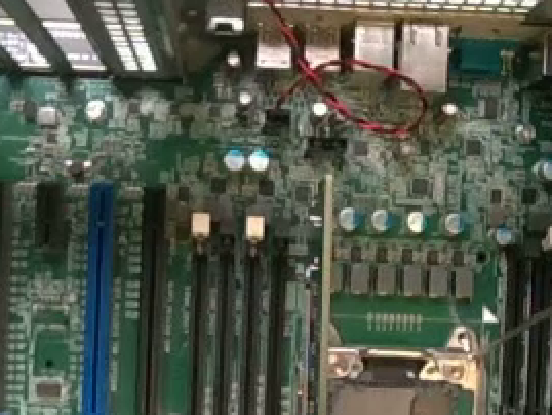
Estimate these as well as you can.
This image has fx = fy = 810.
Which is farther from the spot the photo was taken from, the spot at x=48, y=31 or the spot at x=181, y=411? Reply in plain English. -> Of the spot at x=48, y=31 and the spot at x=181, y=411, the camera is farther from the spot at x=181, y=411.
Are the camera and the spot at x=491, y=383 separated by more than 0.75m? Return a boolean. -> False
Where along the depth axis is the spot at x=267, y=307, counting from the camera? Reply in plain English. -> From the viewpoint of this photo, the spot at x=267, y=307 is 0.317m away.
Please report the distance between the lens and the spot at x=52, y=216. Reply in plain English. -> Seen from the camera, the spot at x=52, y=216 lies at a depth of 0.308m.
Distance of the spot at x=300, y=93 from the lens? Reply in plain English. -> The camera depth at the spot at x=300, y=93 is 0.326m.
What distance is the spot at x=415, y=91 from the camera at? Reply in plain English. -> From the viewpoint of this photo, the spot at x=415, y=91 is 0.306m away.
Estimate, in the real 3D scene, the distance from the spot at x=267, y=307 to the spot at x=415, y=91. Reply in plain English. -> Going straight from the spot at x=267, y=307 to the spot at x=415, y=91 covers 0.099m.
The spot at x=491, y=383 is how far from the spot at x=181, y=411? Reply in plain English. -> The segment joining the spot at x=181, y=411 and the spot at x=491, y=383 has a length of 0.124m.
